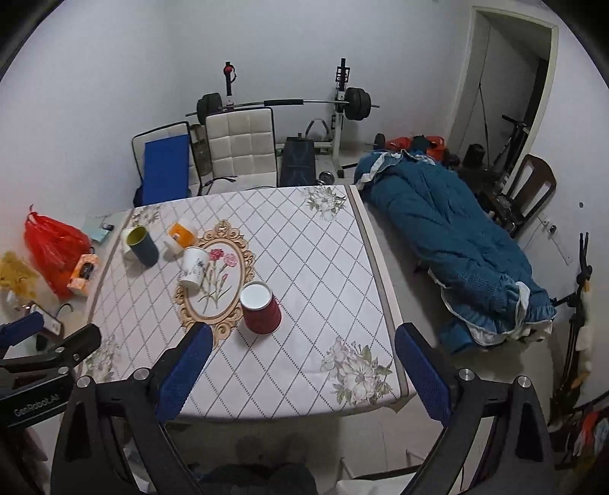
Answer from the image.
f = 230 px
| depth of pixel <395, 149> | 207 centimeters |
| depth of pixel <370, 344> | 51 centimeters |
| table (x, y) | <305, 366> |
